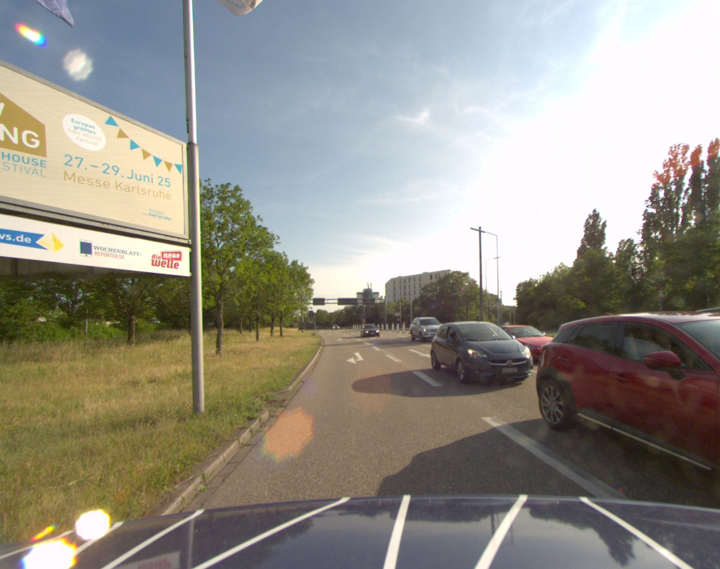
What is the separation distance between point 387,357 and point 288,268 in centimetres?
2629

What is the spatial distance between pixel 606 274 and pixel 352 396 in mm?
48336

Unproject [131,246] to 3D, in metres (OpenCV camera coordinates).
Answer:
(-3.06, -0.48, 5.34)

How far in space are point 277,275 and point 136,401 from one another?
26.2m

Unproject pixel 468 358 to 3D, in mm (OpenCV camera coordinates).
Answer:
(2537, 1680, 7471)

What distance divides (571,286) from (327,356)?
140 feet

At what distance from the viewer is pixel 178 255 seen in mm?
5973

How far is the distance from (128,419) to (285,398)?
9.14 ft

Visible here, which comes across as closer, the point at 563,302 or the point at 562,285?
the point at 562,285

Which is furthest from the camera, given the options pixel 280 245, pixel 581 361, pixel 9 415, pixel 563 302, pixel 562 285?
pixel 563 302

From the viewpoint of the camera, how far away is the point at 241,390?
8635 millimetres

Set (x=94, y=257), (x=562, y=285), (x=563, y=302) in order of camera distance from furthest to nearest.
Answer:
(x=563, y=302) → (x=562, y=285) → (x=94, y=257)

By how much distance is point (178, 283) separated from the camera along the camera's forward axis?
5.75 metres

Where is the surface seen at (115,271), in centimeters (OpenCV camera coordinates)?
(-315, -13, 512)

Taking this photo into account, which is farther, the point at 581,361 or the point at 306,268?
the point at 306,268

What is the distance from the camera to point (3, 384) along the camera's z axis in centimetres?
1214

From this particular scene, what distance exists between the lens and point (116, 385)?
11.0 meters

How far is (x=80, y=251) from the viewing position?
4844 millimetres

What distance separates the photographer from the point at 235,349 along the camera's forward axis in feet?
74.5

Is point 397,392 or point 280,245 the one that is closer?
point 397,392

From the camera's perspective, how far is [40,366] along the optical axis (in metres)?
15.8

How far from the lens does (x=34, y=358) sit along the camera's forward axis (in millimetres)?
17950

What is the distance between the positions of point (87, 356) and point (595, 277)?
47.2 metres
